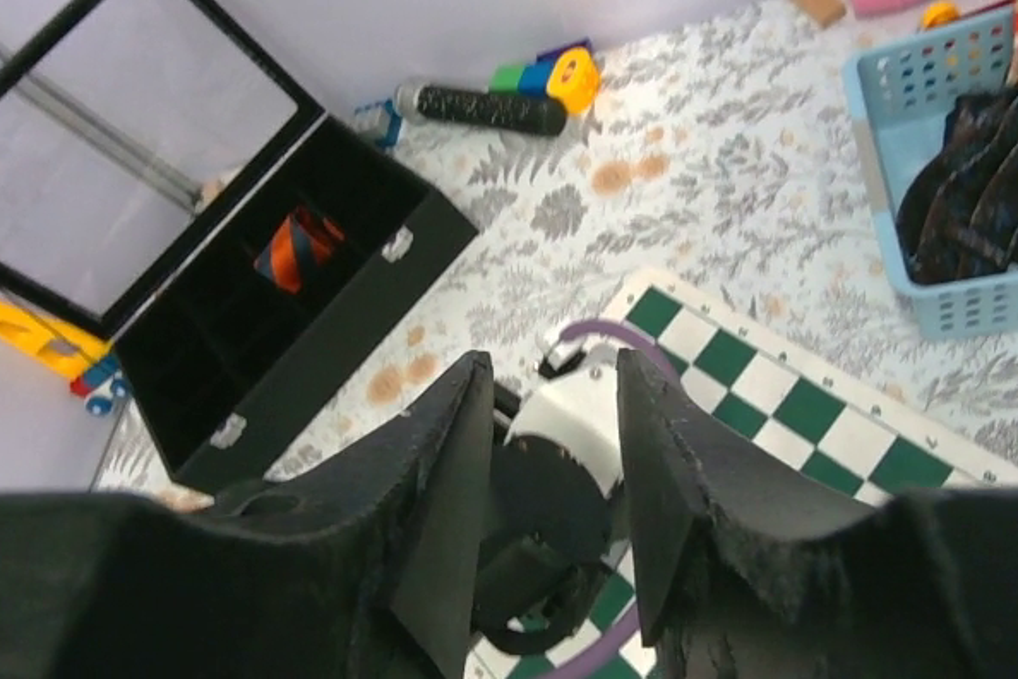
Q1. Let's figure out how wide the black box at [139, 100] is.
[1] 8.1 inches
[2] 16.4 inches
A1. 2

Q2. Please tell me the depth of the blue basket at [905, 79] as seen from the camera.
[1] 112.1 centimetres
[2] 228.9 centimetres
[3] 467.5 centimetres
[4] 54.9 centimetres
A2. 4

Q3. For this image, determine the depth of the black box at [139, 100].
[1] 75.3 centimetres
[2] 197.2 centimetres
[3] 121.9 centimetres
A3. 1

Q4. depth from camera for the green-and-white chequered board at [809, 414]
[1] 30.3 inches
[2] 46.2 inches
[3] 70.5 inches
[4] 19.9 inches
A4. 4

